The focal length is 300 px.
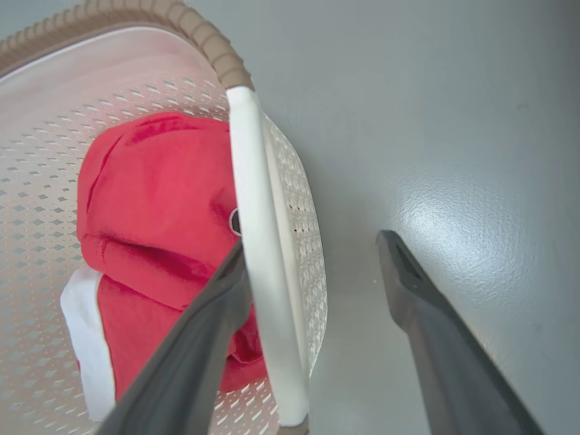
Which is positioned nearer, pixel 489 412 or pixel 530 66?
pixel 489 412

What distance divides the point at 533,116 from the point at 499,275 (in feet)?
0.33

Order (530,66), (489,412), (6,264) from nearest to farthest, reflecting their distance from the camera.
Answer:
(489,412) → (530,66) → (6,264)

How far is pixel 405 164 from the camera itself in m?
0.19

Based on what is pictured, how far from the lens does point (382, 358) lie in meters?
0.20

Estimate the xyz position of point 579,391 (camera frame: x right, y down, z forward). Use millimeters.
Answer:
(180, 109, 167)

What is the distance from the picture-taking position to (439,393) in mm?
59

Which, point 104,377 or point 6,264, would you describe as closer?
point 104,377

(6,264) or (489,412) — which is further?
(6,264)

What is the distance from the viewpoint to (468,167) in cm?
18.1

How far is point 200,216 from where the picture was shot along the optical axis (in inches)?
6.79

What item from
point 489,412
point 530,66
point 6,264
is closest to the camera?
point 489,412

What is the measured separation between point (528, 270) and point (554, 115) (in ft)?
0.32

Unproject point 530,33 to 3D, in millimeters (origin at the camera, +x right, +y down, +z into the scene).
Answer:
(146, -113, 167)

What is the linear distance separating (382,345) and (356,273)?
0.05 metres

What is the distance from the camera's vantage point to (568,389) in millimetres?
170

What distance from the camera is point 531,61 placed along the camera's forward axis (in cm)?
16.7

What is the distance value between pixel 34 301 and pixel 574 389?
15.26 inches

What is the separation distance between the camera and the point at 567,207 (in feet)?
0.55

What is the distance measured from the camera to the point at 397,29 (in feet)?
0.64

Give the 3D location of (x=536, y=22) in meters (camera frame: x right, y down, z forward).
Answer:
(0.150, -0.119, 0.166)

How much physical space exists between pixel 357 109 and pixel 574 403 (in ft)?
0.77

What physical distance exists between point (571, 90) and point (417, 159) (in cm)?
9.6
